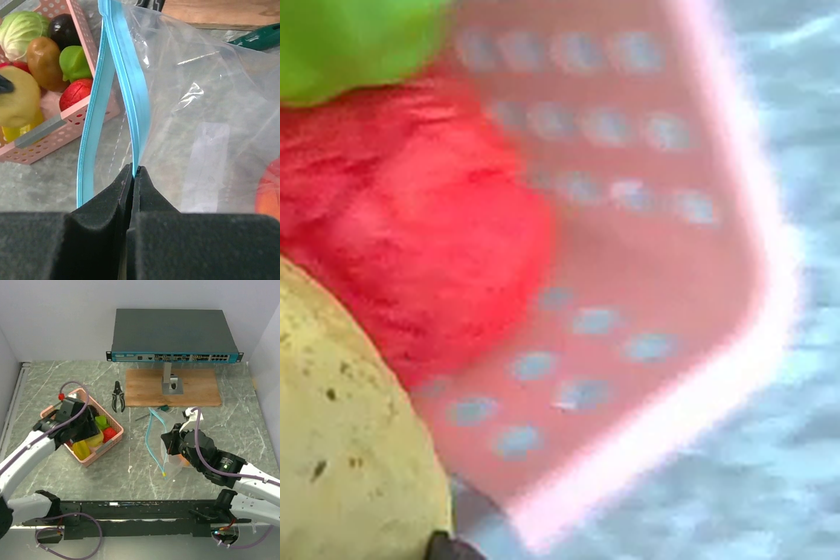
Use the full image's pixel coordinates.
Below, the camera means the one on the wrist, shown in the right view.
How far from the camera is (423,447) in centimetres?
14.2

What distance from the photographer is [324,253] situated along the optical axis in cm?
20.4

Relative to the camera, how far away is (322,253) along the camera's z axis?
0.204 metres

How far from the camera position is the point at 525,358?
0.238 meters

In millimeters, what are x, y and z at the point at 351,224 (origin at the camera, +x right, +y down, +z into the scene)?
(-34, -9, 204)

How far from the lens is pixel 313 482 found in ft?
0.410

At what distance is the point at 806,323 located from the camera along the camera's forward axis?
0.350m

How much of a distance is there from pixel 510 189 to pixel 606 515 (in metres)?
0.136

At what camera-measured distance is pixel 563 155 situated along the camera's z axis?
23.8 centimetres

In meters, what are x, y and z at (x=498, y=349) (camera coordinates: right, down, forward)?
(-0.012, 0.013, 0.241)

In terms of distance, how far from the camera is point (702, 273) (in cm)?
22.9

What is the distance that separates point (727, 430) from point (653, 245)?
4.77 inches

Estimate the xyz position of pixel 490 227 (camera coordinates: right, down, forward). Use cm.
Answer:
(-1.2, -0.9, 21.4)

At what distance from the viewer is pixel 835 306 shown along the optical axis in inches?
13.92
